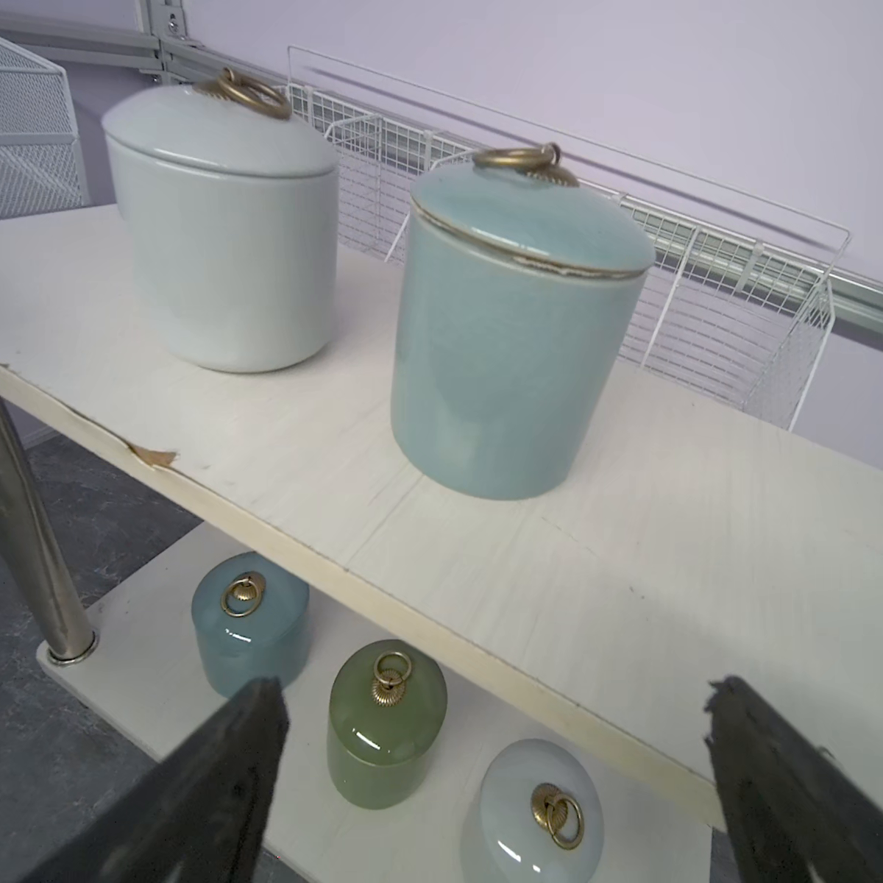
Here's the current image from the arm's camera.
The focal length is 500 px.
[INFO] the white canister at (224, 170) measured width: 3 in
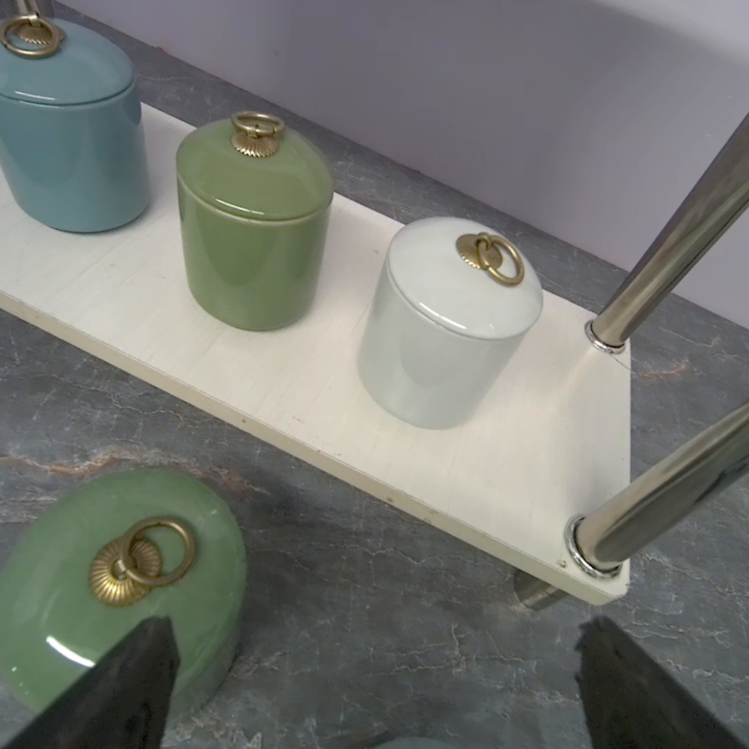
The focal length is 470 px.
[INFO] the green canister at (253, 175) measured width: 3 in
